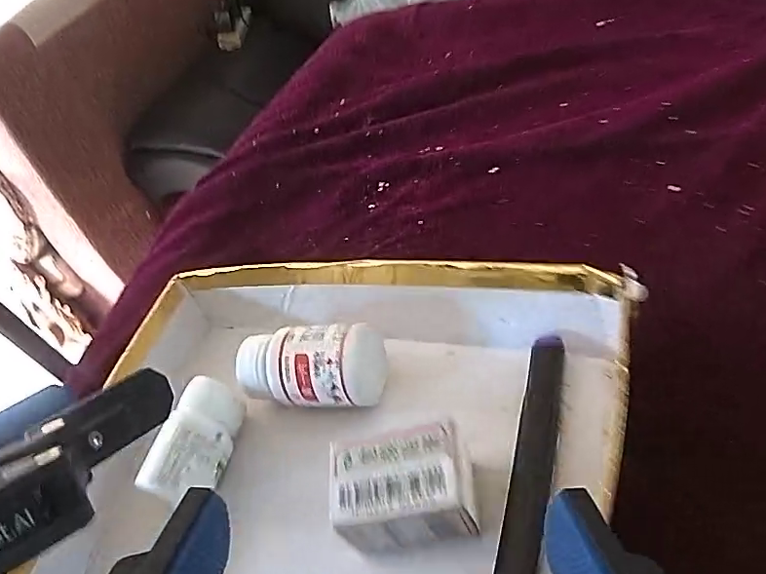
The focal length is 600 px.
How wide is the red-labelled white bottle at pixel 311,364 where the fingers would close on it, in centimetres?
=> It measures about 3.4 cm.
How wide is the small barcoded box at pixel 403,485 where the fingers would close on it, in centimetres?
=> It measures about 5.1 cm.
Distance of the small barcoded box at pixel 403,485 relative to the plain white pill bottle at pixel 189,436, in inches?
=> About 4.0 in, straight-line.
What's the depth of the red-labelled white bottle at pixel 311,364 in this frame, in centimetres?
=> I'd estimate 23.9 cm.
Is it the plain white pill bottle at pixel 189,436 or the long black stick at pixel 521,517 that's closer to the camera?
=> The long black stick is nearer the lens.
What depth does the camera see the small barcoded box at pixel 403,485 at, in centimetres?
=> Somewhere near 20.0 cm.
